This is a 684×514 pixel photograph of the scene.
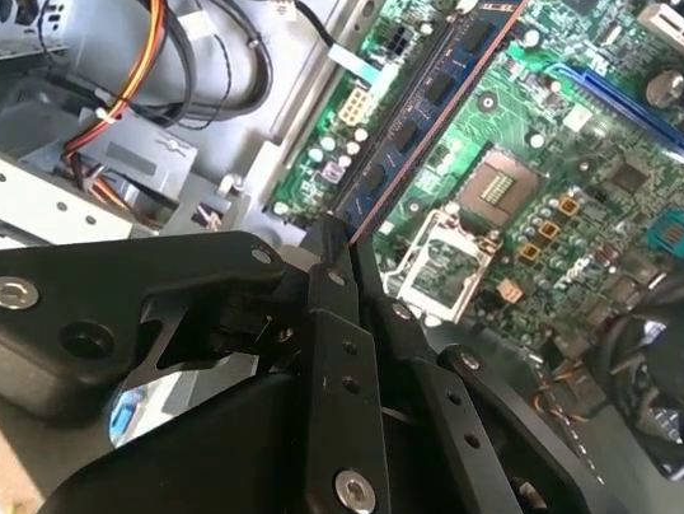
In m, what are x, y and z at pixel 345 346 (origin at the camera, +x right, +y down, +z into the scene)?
(0.001, 0.017, 0.093)

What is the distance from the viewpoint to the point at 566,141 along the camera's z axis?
30.7cm

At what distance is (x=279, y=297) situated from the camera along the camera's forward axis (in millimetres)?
110

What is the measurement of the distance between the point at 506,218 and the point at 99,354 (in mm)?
295

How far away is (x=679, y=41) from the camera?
0.271 m

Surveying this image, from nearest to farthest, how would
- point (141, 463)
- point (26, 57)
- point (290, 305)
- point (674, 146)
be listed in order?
1. point (141, 463)
2. point (290, 305)
3. point (26, 57)
4. point (674, 146)

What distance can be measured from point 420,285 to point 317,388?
27.1 centimetres

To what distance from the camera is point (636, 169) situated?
0.315m

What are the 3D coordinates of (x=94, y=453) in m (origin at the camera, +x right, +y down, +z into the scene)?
(-0.032, 0.026, 0.064)

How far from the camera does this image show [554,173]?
31.6 centimetres

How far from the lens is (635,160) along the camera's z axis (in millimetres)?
314

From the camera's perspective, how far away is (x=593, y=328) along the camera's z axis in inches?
14.19

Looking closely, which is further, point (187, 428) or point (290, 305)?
point (290, 305)

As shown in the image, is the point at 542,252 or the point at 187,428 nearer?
the point at 187,428

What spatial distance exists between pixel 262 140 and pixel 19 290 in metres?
0.259

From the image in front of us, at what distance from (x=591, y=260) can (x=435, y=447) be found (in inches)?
12.12

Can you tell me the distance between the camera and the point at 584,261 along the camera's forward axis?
1.133ft
